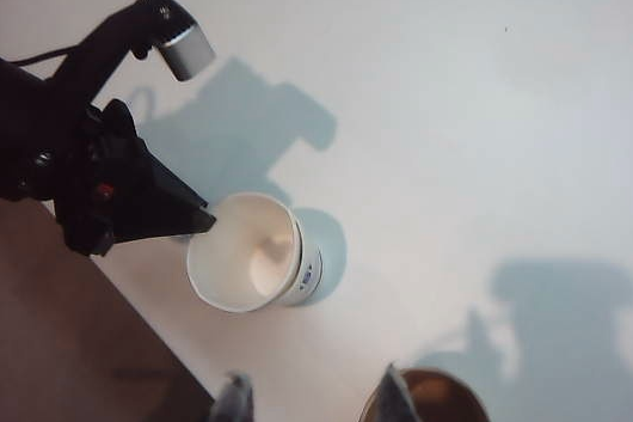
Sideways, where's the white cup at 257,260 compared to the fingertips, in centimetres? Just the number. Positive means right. -8.3
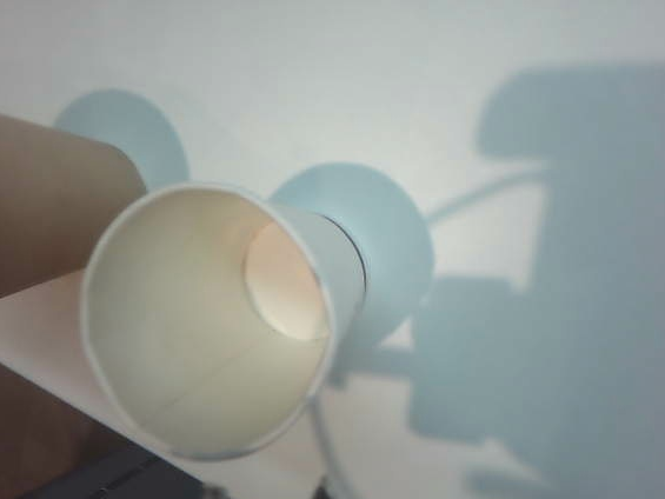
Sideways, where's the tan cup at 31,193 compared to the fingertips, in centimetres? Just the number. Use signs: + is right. -8.7
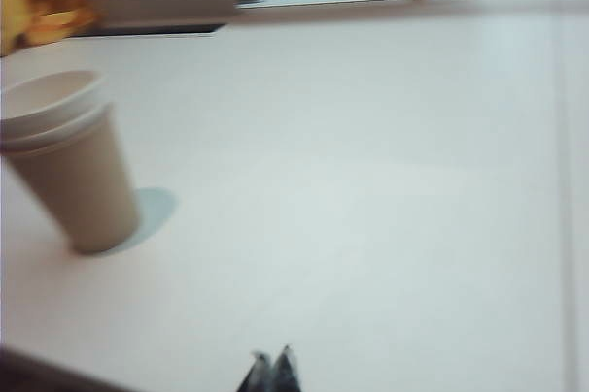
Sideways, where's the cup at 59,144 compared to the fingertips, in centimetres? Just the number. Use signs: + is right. -15.2
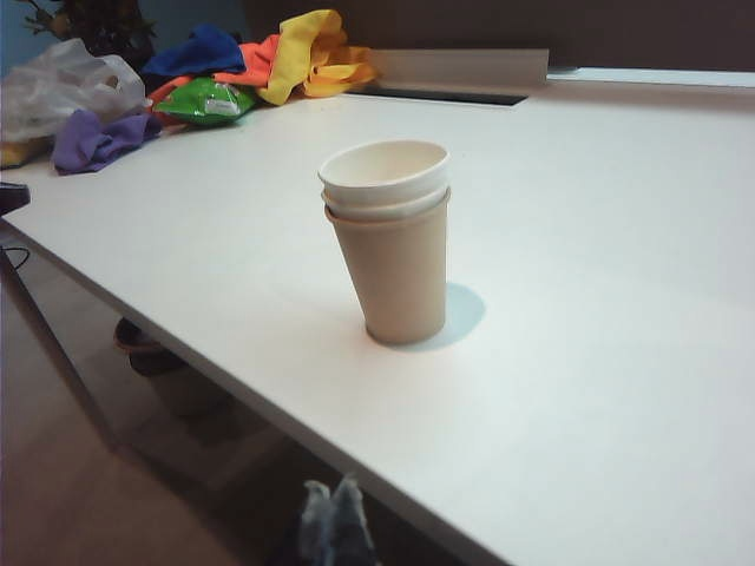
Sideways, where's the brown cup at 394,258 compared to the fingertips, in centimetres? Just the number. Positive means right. +1.0
